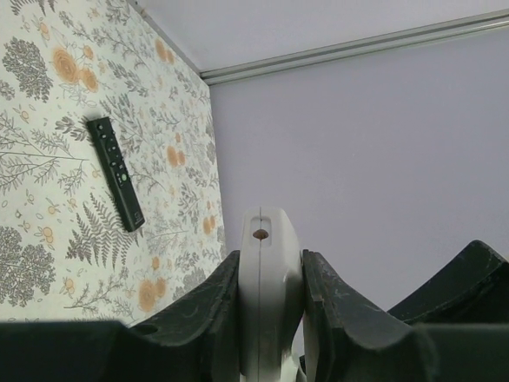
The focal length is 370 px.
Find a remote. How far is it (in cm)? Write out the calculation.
Position in the image: (102, 132)
Endpoints: (96, 119), (137, 228)
Size in pixels = sqrt((137 - 96)^2 + (228 - 119)^2) = 116 px
Real size: about 15.0 cm
Depth = focal length * real size / size in pixels = 370 * 15.0 / 116 = 47.8 cm
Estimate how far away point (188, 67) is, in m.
0.82
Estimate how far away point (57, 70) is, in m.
0.42
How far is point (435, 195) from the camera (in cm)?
85.2
